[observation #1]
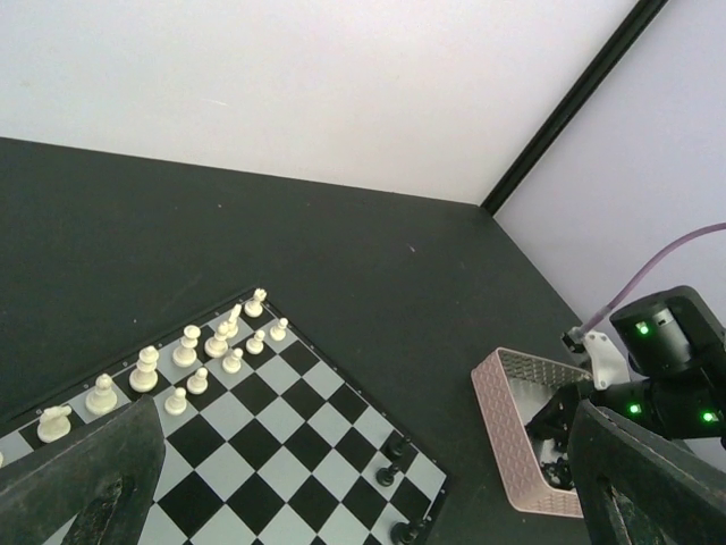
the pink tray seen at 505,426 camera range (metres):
0.475
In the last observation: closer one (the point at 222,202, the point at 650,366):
point at 650,366
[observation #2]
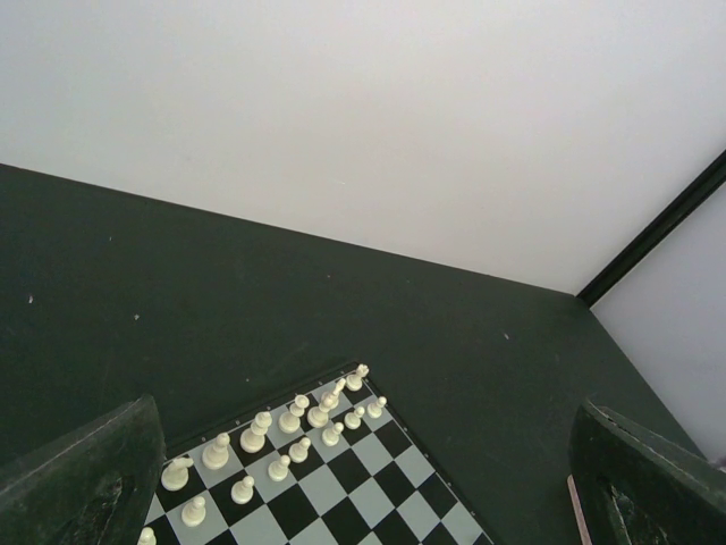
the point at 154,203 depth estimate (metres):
0.552
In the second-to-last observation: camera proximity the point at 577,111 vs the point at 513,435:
point at 513,435
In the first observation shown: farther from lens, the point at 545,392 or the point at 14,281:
point at 545,392
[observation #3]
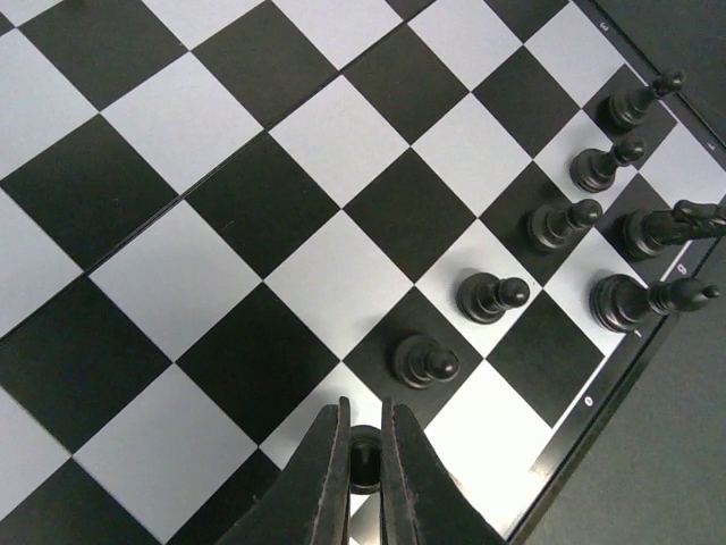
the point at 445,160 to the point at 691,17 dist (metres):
0.162
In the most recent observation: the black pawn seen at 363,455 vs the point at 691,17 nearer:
black pawn seen at 363,455
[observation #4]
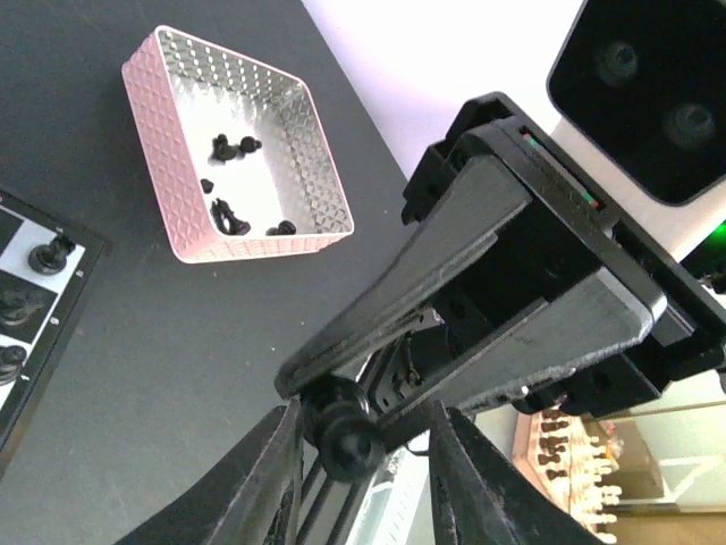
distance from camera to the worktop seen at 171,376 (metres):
0.298
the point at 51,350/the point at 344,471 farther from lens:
point at 51,350
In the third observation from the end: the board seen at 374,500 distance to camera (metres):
0.374
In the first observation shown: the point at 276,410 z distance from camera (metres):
0.377
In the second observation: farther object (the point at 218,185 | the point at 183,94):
point at 218,185
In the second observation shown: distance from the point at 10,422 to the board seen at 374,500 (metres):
0.279
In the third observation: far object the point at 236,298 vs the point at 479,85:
point at 479,85
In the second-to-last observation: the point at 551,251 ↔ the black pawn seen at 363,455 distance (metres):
0.092
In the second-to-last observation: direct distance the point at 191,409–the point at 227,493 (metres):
0.023
